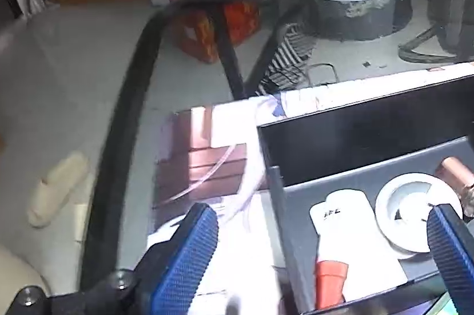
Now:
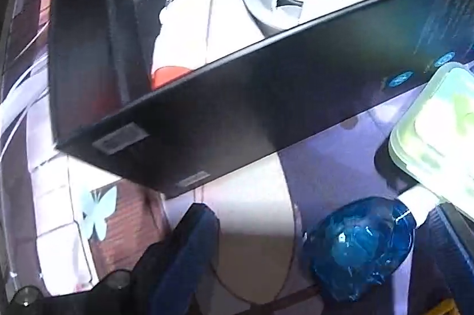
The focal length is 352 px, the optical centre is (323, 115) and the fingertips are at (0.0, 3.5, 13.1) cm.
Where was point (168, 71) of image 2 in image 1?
[330, 265]
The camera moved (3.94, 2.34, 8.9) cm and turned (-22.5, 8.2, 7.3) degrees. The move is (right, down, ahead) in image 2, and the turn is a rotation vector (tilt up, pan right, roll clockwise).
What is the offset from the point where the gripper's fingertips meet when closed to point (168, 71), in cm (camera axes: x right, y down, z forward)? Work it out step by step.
Same point in image 1: (330, 265)
Lens distortion: too large to triangulate
Depth ≈ 12.2 cm
Right of the camera ≈ -5.8 cm
Down from the camera ≈ -1.6 cm
Offset = (right, down, depth) − fingertips = (-5.8, -1.6, 12.2) − (0.0, 3.5, 13.1) = (-5.8, -5.1, -0.9) cm
Between the fingers? no
